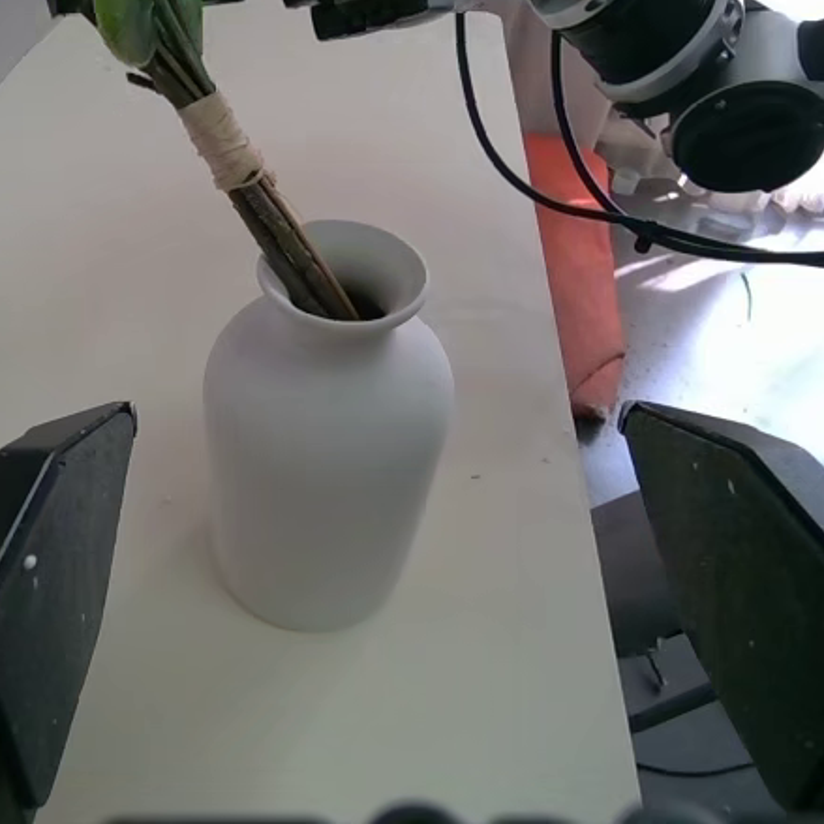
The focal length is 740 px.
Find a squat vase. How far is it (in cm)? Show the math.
Pixel: (325, 458)
Opposite edges: (205, 426), (447, 426)
Apparent span = 447 − 205 = 242 px
Physical span ≈ 7.1 cm
Distance from the camera = focal length × physical span ÷ apparent span = 740 × 7.1 ÷ 242 = 21.7 cm
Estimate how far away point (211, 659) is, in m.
0.258
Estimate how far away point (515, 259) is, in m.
0.432
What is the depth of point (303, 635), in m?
0.265
